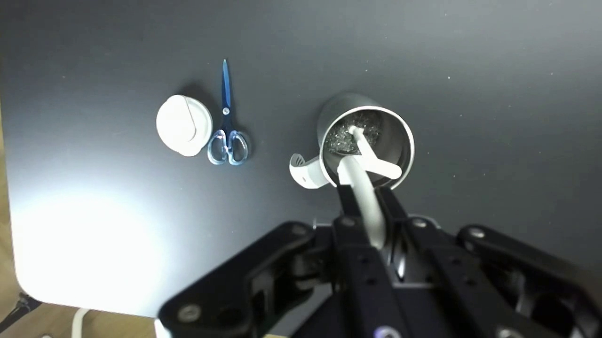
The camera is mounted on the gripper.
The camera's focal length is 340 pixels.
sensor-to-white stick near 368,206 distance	15.2 centimeters.
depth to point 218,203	57.9 centimeters.
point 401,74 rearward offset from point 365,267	41.6 centimeters.
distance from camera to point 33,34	52.9 centimeters.
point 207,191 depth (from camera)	57.5 centimeters.
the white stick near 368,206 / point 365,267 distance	5.9 centimeters.
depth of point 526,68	49.8 centimeters.
